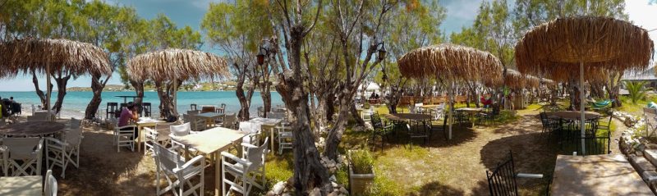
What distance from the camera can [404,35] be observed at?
16094mm

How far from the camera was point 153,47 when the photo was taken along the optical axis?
659 inches

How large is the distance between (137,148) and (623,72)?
11.5 metres

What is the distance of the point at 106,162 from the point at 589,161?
8666 millimetres

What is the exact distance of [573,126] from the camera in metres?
8.05

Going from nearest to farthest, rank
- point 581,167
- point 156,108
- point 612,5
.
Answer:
point 581,167 < point 612,5 < point 156,108

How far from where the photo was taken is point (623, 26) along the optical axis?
5840 mm

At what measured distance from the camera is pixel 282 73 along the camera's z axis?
573 cm

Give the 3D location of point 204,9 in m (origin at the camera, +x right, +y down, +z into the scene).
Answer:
(-5.73, -4.11, 15.20)

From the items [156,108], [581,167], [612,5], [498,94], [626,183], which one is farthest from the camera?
[156,108]

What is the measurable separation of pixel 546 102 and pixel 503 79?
13.7 m

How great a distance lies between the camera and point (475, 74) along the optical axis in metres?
8.80

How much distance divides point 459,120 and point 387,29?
521 centimetres

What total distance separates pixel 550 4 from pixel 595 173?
34.8 ft

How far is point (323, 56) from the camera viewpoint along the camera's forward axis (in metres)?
14.2

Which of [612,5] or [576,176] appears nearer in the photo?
[576,176]

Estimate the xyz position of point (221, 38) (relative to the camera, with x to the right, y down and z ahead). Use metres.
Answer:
(-4.78, -2.67, 14.62)

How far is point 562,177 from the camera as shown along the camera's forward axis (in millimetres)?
4184

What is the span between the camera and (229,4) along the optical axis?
14.0 m

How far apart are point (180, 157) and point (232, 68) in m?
12.6

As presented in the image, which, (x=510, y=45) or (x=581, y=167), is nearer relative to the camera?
(x=581, y=167)

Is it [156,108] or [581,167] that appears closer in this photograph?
[581,167]

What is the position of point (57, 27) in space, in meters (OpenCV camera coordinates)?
(-11.06, -2.88, 13.37)
